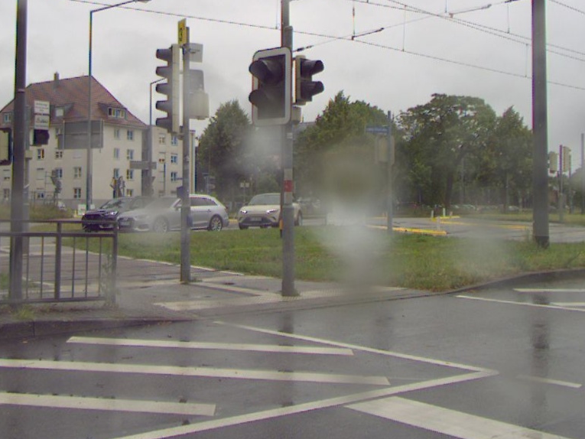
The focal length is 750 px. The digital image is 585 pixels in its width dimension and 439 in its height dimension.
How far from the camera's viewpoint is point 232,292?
991cm

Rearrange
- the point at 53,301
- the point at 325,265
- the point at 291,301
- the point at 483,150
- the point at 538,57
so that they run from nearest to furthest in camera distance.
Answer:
the point at 53,301, the point at 291,301, the point at 325,265, the point at 538,57, the point at 483,150

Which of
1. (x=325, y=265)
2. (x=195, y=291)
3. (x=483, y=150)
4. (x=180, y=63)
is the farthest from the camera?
(x=483, y=150)

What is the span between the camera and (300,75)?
32.8 feet

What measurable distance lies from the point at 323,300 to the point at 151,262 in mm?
5123

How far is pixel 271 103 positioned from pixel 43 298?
3959 millimetres

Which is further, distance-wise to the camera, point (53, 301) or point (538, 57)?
point (538, 57)

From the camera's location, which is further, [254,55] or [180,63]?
[180,63]

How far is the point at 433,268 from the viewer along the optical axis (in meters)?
12.1

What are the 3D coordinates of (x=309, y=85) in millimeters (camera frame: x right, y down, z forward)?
(194, -1708, 10089)

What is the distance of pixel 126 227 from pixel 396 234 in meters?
8.07

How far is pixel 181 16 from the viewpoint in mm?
11863

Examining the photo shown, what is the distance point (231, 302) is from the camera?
8999 mm

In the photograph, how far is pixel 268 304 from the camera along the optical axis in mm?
9349

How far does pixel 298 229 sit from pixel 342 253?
849cm

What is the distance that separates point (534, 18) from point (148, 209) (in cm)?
1328

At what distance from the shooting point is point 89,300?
8452 millimetres

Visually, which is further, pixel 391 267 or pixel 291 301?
pixel 391 267

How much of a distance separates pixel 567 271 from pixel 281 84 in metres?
5.92

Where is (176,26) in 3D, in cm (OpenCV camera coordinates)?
(-189, -302, 1198)

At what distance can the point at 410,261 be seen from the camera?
41.9 feet

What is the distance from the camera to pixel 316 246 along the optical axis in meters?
18.2

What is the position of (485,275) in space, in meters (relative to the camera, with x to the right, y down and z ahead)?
(2.73, 0.77, 11.70)
